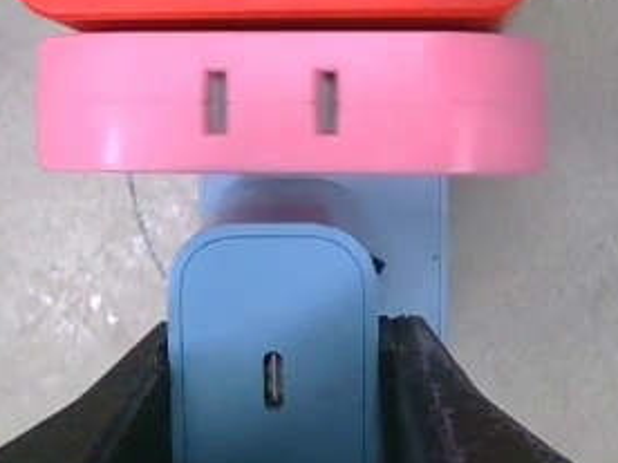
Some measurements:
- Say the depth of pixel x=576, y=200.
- 20.3 cm or so.
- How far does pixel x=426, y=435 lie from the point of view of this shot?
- The camera is 9.8 cm from pixel x=426, y=435.
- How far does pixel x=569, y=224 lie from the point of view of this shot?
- It's about 20.4 cm away.
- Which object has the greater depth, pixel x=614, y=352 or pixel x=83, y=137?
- Pixel x=614, y=352 is the farther one.
